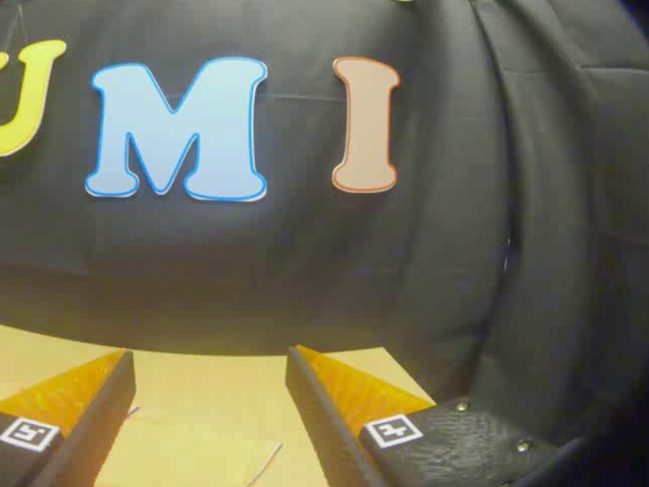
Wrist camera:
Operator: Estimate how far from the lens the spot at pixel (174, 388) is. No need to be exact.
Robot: 48 cm or so.
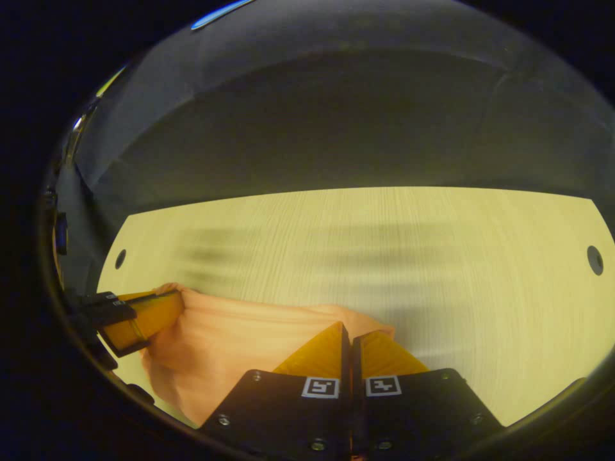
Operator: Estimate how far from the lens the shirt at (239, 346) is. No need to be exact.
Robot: 16 cm or so.
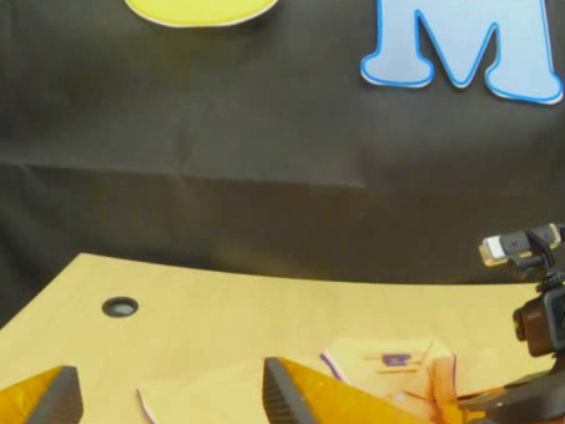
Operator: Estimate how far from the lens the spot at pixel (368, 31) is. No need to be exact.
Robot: 65 cm or so.
